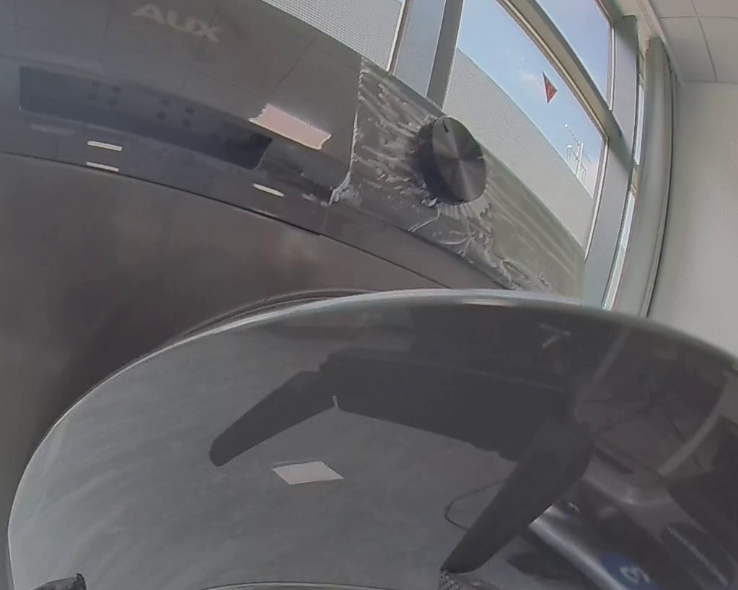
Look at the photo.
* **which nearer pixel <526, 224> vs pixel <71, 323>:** pixel <71, 323>
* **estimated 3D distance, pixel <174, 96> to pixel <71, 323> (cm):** 11.6
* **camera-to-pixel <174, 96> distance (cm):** 15.0
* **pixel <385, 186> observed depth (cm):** 23.1
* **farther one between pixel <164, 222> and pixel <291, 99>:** pixel <291, 99>
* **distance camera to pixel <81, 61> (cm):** 12.3
